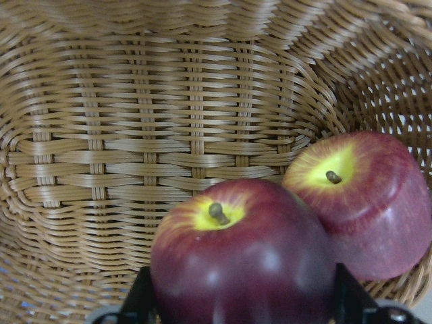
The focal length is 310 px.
**Question:** Give me the side offset to the red apple at column 365, row 201, measured from the fingertips. Answer in millimeters.
**Answer:** 61 millimetres to the right to line up with the red apple at column 365, row 201.

**Question:** Does the robot need to move its hand up or down, as its camera sees things, to point at the red apple at column 365, row 201?
**Answer:** Go up to aim at the red apple at column 365, row 201.

**Question:** tool tip to the maroon apple at column 242, row 264, distance please
Answer in millimeters.
**Answer:** Roughly 54 millimetres.

